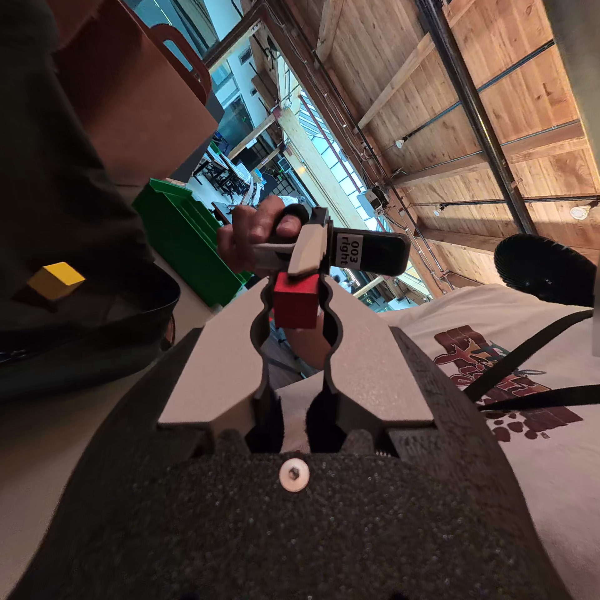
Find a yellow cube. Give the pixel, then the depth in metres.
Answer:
(56,279), 0.235 metres

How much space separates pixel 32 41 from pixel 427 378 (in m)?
0.362

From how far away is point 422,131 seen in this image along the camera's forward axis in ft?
11.499

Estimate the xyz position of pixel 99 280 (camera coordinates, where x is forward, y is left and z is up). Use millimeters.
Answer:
(324, 258, 25)

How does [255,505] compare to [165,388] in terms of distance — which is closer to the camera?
[255,505]

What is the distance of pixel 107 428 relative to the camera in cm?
6.2

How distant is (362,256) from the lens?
0.277m

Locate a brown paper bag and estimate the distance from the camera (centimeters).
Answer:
(130, 97), 36.7 centimeters

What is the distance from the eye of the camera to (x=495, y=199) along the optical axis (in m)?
3.138

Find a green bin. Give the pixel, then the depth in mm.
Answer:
[191,247], 542 mm

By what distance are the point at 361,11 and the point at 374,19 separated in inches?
10.32

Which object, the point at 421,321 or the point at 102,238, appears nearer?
the point at 102,238

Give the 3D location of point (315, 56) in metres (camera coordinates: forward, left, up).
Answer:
(4.045, -0.249, 3.909)

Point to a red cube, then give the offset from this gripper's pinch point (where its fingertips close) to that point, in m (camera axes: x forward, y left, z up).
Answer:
(295, 305), offset (-0.013, 0.003, -0.017)

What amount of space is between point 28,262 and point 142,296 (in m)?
0.130

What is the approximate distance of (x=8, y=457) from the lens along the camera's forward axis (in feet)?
0.634

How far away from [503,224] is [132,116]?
13.845 feet

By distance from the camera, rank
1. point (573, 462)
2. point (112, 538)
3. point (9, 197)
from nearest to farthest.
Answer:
1. point (112, 538)
2. point (573, 462)
3. point (9, 197)

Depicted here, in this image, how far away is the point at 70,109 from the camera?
0.819ft

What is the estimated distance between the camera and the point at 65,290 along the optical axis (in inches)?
9.51

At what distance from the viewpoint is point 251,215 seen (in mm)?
240
